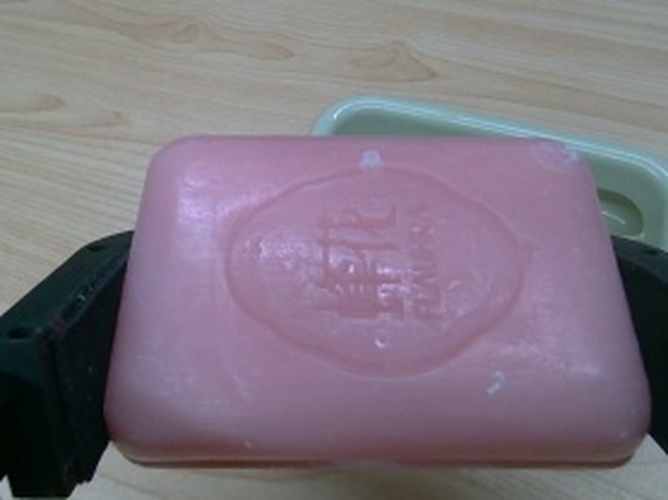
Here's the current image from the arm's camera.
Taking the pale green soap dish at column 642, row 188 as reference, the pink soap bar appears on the left side in the photo.
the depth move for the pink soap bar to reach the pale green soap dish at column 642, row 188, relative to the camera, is farther
